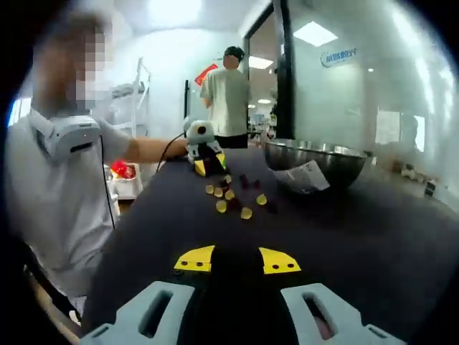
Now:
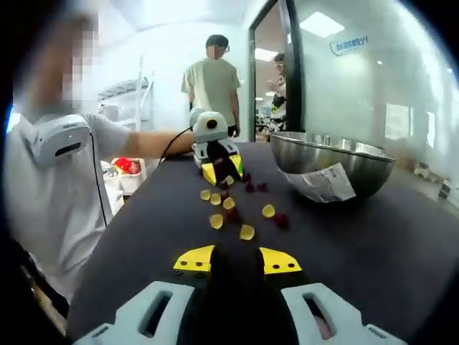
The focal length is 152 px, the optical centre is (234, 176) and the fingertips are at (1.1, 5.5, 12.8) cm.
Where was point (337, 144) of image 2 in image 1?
[318, 148]
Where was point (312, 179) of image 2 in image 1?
[294, 174]
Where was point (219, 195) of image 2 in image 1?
[221, 189]
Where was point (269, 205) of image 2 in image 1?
[261, 195]
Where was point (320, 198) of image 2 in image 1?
[302, 189]
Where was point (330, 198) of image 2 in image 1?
[309, 189]
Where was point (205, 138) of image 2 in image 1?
[196, 141]
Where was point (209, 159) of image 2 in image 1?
[199, 157]
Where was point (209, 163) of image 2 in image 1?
[200, 160]
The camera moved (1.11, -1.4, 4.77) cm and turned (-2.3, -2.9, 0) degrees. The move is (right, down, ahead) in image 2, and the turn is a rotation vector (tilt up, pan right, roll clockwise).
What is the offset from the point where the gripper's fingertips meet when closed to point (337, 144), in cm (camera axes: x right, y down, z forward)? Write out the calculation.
Match in image 1: (318, 148)
Lens distortion: too large to triangulate
Depth by eye ≈ 22.6 cm
Right of the camera ≈ 18.7 cm
Down from the camera ≈ -5.7 cm
Offset = (right, down, depth) - fingertips = (18.7, -5.7, 22.6) - (1.1, 5.5, 12.8) = (17.6, -11.2, 9.8) cm
Would the fingertips close on that exact spot? no
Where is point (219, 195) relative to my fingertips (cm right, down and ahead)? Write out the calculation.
Match in image 1: (221, 189)
Lens distortion: small
Corrected for the turn = (221, 189) rotated by (2.3, 2.9, 0) degrees = (229, 183)
Shift in y = 183 - 195 = -12 px
Pixels from centre = 183 - 176 = 7 px
Depth = (focal length * move down - pixels from centre * move ahead) / shift = (152 * (-1.4) - 7 * 4.77) / (-12) = (-212.8 - 33.39) / (-12) = -246.19 / (-12) = 20.5 cm
Right of the camera = (x - centre x) * depth / focal length = (219 - 234) * 20.5 / 152 = -2.0 cm
Down from the camera = (y - centre y) * depth / focal length = (195 - 176) * 20.5 / 152 = 2.6 cm
Offset = (right, down, depth) - fingertips = (-2.0, 2.6, 20.5) - (1.1, 5.5, 12.8) = (-3.1, -2.9, 7.7) cm
Would the fingertips close on that exact spot? no
